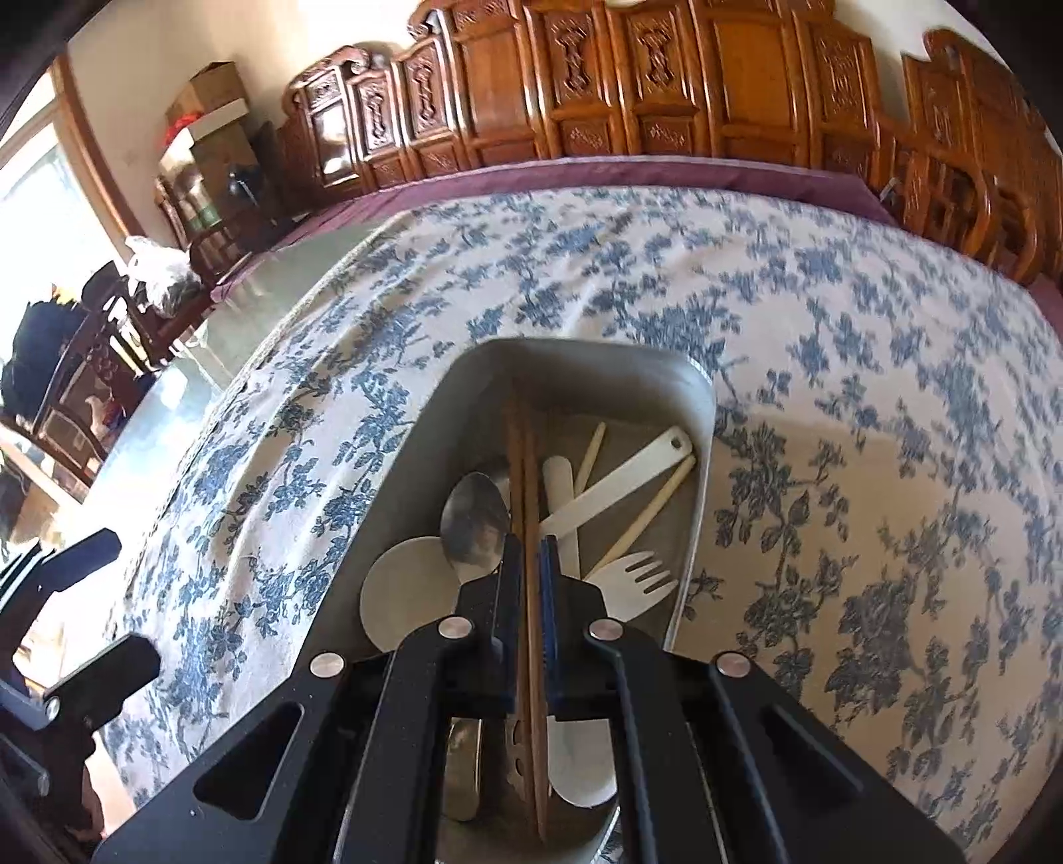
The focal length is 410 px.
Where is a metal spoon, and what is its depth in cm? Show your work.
Location: (472, 518)
Edges: (456, 569), (492, 480)
Apparent span = √((492 − 456)² + (569 − 480)²) = 96 px
True span ≈ 4.0 cm
Distance from the camera = focal length × true span / apparent span = 410 × 4.0 / 96 = 17.1 cm
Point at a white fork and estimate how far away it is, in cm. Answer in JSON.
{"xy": [635, 578], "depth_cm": 15.3}
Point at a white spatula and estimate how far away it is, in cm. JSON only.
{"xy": [624, 478], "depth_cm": 17.3}
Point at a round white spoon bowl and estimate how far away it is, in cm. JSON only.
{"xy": [401, 592], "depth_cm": 15.6}
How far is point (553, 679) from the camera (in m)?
0.069
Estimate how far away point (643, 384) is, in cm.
18.5
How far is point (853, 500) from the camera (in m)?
0.158
